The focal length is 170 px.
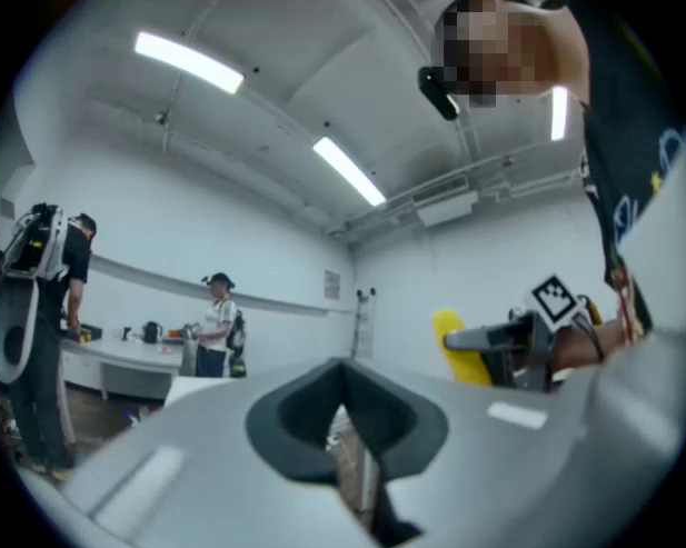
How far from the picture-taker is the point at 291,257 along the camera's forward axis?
2.751m

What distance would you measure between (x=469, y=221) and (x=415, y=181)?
1233 mm

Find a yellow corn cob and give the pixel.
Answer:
[468,368]

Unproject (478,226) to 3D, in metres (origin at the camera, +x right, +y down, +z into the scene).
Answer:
(2.383, -0.847, 2.434)

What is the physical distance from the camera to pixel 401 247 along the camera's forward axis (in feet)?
10.953

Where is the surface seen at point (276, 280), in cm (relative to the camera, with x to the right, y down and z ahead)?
(-101.8, 10.1, 245.5)

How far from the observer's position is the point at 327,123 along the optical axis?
1679mm

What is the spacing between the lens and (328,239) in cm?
355.7

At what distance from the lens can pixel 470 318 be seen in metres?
2.211

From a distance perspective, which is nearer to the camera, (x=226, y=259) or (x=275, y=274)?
(x=226, y=259)

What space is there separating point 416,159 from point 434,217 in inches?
39.88

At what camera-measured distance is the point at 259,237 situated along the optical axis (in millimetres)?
2356

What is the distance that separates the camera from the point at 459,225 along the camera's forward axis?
2.673 m

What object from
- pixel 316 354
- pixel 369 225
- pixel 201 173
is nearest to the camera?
pixel 201 173

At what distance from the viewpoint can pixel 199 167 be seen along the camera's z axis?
1.694m

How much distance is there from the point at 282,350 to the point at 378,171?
10.405ft

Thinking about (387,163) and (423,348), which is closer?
(387,163)

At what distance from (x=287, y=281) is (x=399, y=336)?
7.220 ft
